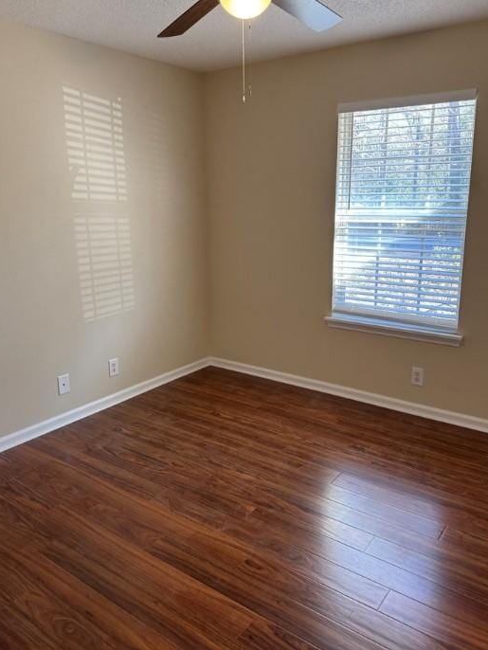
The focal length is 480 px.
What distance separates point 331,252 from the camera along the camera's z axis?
351 cm

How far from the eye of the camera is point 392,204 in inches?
125

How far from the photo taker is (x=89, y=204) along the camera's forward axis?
10.4 feet

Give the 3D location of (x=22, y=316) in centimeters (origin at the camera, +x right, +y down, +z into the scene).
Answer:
(-135, -5, 292)

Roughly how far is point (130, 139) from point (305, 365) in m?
2.14

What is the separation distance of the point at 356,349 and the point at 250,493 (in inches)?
58.5

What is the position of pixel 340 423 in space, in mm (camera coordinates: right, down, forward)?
(654, 661, 3221)

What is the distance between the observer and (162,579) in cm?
192

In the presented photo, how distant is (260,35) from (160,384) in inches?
103

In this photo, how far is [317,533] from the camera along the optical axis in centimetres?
216

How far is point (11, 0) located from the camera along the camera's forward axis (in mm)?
2362

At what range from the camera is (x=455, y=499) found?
2.38m

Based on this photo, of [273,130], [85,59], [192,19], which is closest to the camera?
[192,19]

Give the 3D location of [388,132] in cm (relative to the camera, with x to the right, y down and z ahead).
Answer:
(95, -127, 311)

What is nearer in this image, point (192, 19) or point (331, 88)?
point (192, 19)

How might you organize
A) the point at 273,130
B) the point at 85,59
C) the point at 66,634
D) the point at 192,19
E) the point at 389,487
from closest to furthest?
the point at 66,634, the point at 192,19, the point at 389,487, the point at 85,59, the point at 273,130

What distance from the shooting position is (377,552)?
2045 millimetres

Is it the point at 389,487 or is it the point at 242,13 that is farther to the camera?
the point at 389,487

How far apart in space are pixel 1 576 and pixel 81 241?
6.52ft

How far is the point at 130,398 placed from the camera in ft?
12.1

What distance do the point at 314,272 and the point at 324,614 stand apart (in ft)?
7.81

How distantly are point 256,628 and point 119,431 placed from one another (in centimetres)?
174

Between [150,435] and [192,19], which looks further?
[150,435]
